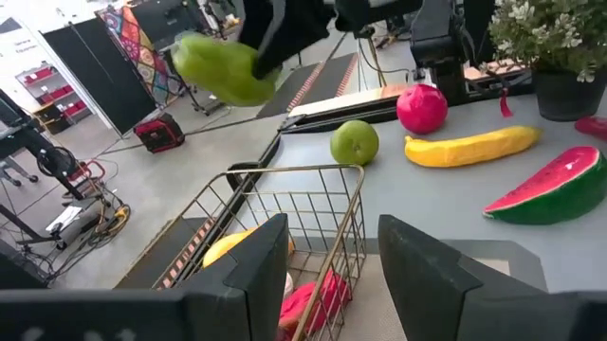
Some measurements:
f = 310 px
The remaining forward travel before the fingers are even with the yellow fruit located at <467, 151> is 30.4 centimeters.
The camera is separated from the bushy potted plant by 34.4 centimeters.
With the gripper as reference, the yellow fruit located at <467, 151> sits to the right.
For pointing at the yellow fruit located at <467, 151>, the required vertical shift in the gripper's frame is down.
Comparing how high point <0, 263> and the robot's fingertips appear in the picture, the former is lower.
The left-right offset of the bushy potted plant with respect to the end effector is 26.3 centimeters right.
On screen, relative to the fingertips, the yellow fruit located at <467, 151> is higher.
